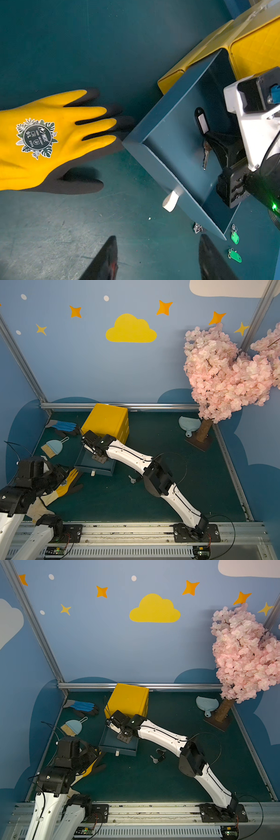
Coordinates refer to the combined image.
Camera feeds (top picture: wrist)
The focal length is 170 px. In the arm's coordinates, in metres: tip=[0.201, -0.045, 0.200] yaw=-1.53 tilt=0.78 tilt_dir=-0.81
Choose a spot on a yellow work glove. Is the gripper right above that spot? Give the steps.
Yellow work glove: at (37, 140)
Where the gripper would land: (85, 179)
Gap right in the image ≈ -0.053 m
Gap up in the image ≈ 0.050 m
Image right, in the arm's axes = (cos(yaw), sin(yaw)) = (cos(-1.53), sin(-1.53)) = (0.041, -0.999)
Image up, in the arm's axes = (-sin(yaw), cos(yaw)) = (0.999, 0.041)
Move = gap right * image right + gap up * image up = -0.053 * (0.041, -0.999) + 0.050 * (0.999, 0.041) = (0.048, 0.055) m
Target = tip + move = (0.201, -0.045) + (0.048, 0.055) = (0.249, 0.010) m
Distance to move = sqrt(0.048^2 + 0.055^2) = 0.073 m
Lined up (within 0.02 m)? 0.073 >= 0.02, so no
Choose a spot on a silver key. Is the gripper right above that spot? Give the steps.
Silver key: at (206, 155)
Where the gripper would land: (85, 179)
Gap right in the image ≈ 0.168 m
Gap up in the image ≈ 0.025 m
Image right, in the arm's axes = (cos(yaw), sin(yaw)) = (cos(-1.53), sin(-1.53)) = (0.041, -0.999)
Image up, in the arm's axes = (-sin(yaw), cos(yaw)) = (0.999, 0.041)
Move = gap right * image right + gap up * image up = 0.168 * (0.041, -0.999) + 0.025 * (0.999, 0.041) = (0.032, -0.167) m
Target = tip + move = (0.201, -0.045) + (0.032, -0.167) = (0.233, -0.212) m
Distance to move = sqrt(0.032^2 + (-0.167)^2) = 0.170 m
Lined up (within 0.02 m)? 0.170 >= 0.02, so no
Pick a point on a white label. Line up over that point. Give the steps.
White label: at (202, 121)
Where the gripper would land: (85, 179)
Gap right in the image ≈ 0.153 m
Gap up in the image ≈ 0.076 m
Image right, in the arm's axes = (cos(yaw), sin(yaw)) = (cos(-1.53), sin(-1.53)) = (0.041, -0.999)
Image up, in the arm's axes = (-sin(yaw), cos(yaw)) = (0.999, 0.041)
Move = gap right * image right + gap up * image up = 0.153 * (0.041, -0.999) + 0.076 * (0.999, 0.041) = (0.082, -0.150) m
Target = tip + move = (0.201, -0.045) + (0.082, -0.150) = (0.283, -0.195) m
Distance to move = sqrt(0.082^2 + (-0.150)^2) = 0.171 m
Lined up to begin with (within 0.02 m)? 0.171 >= 0.02, so no
